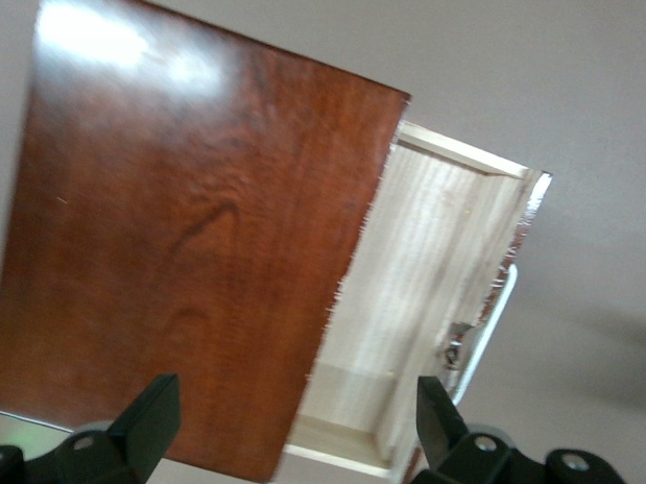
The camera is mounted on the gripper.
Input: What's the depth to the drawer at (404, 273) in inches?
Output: approx. 15.7 inches
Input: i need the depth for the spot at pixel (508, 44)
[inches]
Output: approx. 18.6 inches
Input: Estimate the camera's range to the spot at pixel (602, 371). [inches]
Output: approx. 21.8 inches
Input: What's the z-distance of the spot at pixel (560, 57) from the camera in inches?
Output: approx. 18.8 inches
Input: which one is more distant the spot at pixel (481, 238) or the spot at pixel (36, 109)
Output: the spot at pixel (481, 238)
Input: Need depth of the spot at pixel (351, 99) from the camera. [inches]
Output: approx. 11.2 inches
